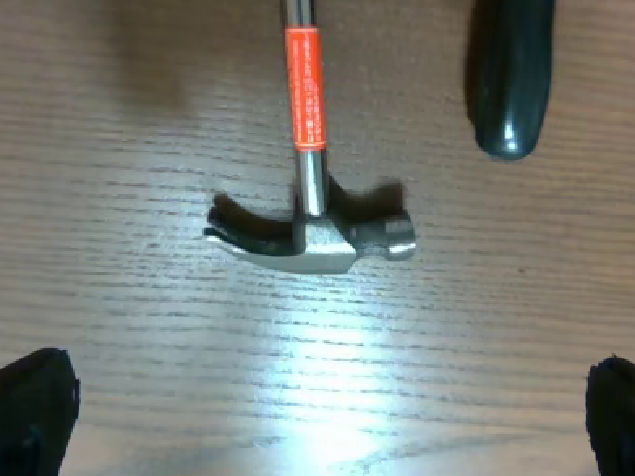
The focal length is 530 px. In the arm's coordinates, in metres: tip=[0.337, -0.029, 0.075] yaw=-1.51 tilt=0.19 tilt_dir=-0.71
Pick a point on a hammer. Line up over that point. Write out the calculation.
Hammer: at (318, 250)
Spot straight below the gripper: (300, 231)
Error right in the image ≈ 0.006 m
Error up in the image ≈ -0.006 m
Image right, in the arm's axes = (cos(yaw), sin(yaw)) = (cos(-1.51), sin(-1.51)) = (0.061, -0.998)
Image up, in the arm's axes = (-sin(yaw), cos(yaw)) = (0.998, 0.061)
Move = error right × image right + error up × image up = 0.006 × (0.061, -0.998) + (-0.006) × (0.998, 0.061) = (-0.006, -0.006) m
New position = tip + move = (0.337, -0.029) + (-0.006, -0.006) = (0.331, -0.035) m
Distance to move = √((-0.006)² + (-0.006)²) = 0.008 m
Lined up before the move (within 0.02 m)? 0.008 < 0.02, so yes
